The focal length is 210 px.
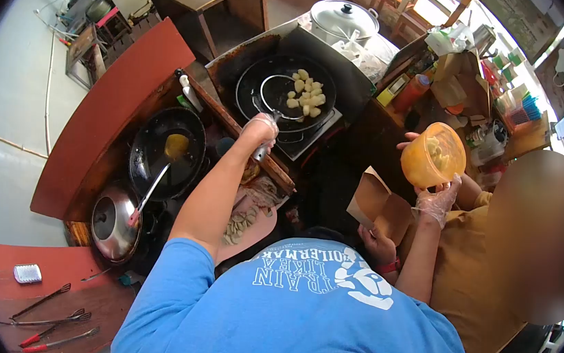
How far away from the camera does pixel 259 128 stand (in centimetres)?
45.3

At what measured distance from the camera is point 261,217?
769 millimetres

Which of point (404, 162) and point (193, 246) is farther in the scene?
point (404, 162)

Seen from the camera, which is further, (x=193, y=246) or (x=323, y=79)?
(x=323, y=79)

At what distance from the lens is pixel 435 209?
367mm

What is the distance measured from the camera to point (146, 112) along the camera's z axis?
61.0 cm

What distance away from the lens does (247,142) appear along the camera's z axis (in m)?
0.438

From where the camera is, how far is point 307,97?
73.3 centimetres

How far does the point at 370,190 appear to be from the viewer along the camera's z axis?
44.9 centimetres

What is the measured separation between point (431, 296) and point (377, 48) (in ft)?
3.852

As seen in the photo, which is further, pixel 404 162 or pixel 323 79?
pixel 323 79

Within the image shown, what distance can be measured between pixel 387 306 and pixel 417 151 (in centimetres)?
36.7

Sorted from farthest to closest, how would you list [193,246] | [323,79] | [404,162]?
[323,79], [404,162], [193,246]

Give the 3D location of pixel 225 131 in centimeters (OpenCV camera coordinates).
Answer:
(-20.7, -16.6, 75.1)

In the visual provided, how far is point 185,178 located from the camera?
688 millimetres

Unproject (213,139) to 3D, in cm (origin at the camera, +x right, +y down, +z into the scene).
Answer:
(-24.3, -13.0, 71.3)

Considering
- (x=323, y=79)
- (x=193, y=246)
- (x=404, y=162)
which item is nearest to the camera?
(x=193, y=246)

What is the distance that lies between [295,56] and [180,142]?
528 millimetres

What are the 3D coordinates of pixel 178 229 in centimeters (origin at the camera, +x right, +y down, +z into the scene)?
(-18.6, 9.4, 33.7)

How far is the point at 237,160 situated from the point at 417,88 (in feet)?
2.181

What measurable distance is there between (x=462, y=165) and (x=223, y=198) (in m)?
0.582

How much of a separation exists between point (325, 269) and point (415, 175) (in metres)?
0.330

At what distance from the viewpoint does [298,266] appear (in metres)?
0.343
